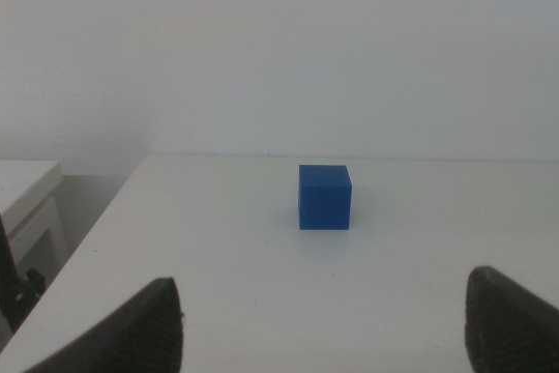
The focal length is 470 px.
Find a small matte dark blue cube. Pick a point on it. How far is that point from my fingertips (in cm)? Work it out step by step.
Where the fingertips would meet: at (327, 308), depth ~ 11.9 cm
Small matte dark blue cube: at (325, 197), depth ~ 47.0 cm
Ahead = object depth - fingertip depth = 47.0 - 11.9 = 35.1 cm
Right of the fingertips ~ 0.9 cm
Down from the fingertips ~ -2.0 cm
Total distance = sqrt(ahead**2 + right**2 + down**2) = sqrt(35.1**2 + 0.9**2 + (-2.0)**2) = 35.2 cm
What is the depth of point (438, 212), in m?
0.53
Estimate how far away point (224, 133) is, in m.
0.64
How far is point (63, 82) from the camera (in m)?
0.60
